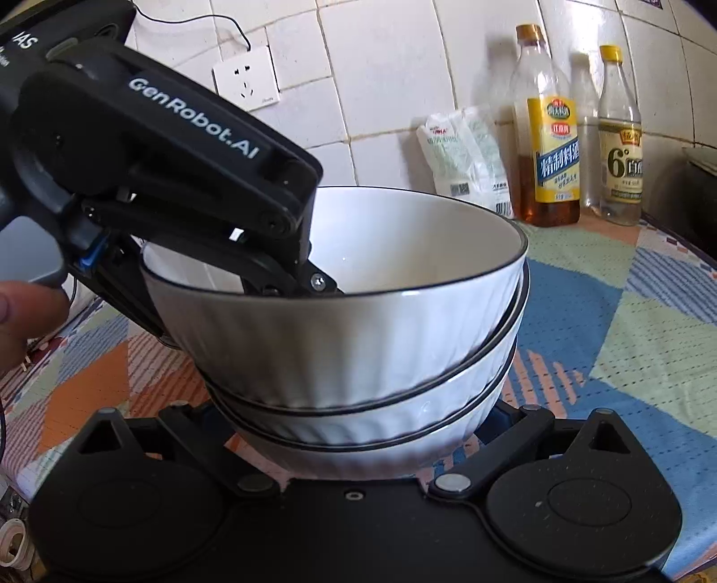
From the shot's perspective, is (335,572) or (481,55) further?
(481,55)

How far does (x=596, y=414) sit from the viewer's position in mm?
73

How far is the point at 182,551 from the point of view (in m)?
0.04

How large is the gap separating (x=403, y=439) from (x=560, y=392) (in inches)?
4.93

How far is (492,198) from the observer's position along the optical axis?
13.90 inches

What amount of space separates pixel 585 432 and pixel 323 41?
46.0 cm

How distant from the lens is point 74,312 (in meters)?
0.42

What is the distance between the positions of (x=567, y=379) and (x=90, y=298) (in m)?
0.65

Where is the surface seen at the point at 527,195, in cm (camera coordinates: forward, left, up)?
(34.8, -21.3, 14.4)

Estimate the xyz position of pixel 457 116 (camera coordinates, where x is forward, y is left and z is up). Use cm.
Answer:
(34.0, -12.8, 23.9)

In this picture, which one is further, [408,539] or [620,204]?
[620,204]

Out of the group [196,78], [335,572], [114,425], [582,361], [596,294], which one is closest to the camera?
[335,572]

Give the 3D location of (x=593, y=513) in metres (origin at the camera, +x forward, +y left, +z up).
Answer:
(0.039, -0.042, -0.035)

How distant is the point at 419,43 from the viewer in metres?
0.30

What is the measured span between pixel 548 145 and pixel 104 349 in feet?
1.79

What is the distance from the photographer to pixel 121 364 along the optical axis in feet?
0.88

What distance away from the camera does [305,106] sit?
1.209 ft

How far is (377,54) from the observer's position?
32.0cm

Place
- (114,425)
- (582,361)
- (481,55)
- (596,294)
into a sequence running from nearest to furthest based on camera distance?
1. (114,425)
2. (582,361)
3. (596,294)
4. (481,55)

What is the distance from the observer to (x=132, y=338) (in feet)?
1.01

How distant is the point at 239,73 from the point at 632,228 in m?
0.55

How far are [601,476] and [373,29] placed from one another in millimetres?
460

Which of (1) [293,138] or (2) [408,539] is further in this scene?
(1) [293,138]
